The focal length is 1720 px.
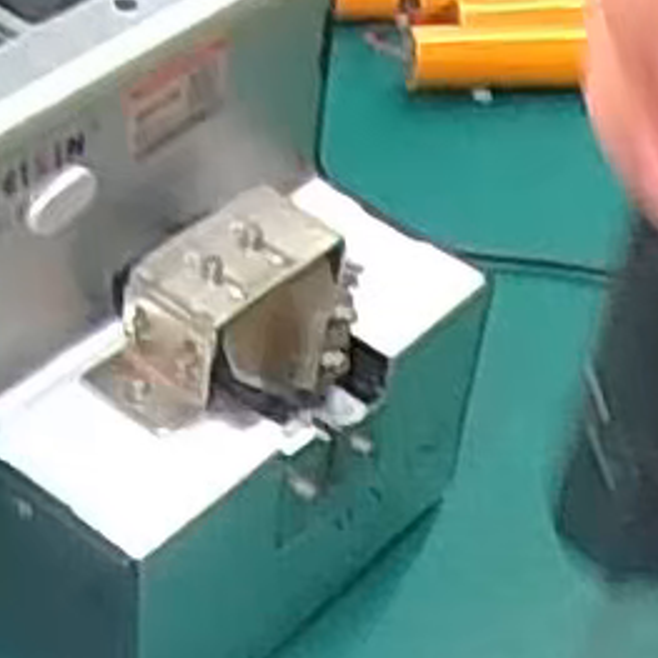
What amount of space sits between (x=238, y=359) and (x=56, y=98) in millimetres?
68

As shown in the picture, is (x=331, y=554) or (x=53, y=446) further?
(x=331, y=554)

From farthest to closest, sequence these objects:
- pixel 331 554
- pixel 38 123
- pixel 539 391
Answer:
pixel 539 391 → pixel 331 554 → pixel 38 123

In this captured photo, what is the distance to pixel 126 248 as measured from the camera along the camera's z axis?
1.333ft

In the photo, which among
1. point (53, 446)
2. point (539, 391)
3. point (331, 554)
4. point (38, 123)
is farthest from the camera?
point (539, 391)

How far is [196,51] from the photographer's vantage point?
0.367m

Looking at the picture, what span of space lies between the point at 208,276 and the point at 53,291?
4.2 centimetres

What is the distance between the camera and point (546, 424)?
50.5cm

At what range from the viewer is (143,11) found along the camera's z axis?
36.7 cm

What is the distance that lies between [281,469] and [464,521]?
10.9cm

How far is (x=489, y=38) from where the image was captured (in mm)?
604

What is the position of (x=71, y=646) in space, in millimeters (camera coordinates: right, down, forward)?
(-56, 70, 372)

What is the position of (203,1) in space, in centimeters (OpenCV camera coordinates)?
(-2.7, -7.1, 37.5)

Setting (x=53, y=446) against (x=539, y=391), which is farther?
(x=539, y=391)

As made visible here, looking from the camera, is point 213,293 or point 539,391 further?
point 539,391

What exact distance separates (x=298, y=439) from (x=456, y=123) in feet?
0.847

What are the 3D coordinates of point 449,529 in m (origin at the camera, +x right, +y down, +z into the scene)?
(0.032, 0.054, 0.460)

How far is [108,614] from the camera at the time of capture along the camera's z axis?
357 millimetres

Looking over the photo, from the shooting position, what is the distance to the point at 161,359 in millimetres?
366

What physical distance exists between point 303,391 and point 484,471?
0.117 m

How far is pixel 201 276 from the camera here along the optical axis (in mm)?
366

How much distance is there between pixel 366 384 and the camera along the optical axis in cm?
39.2

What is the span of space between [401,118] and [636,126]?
38.7cm
